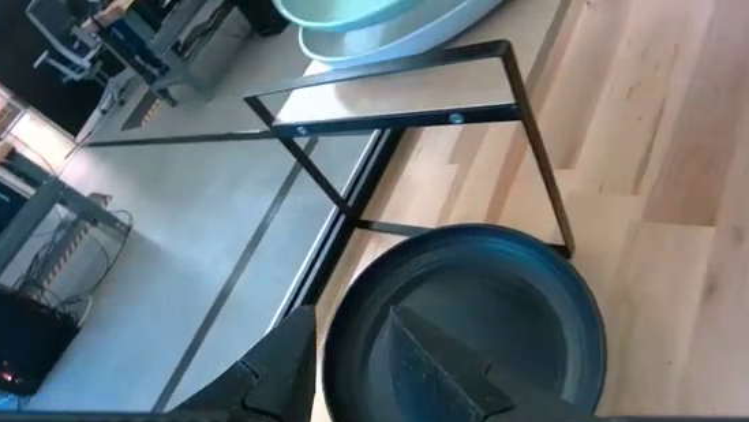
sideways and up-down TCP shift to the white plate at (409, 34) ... right 4 cm / up 8 cm
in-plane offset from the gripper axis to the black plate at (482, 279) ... right 12 cm / down 8 cm
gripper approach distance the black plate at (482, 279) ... 21 cm
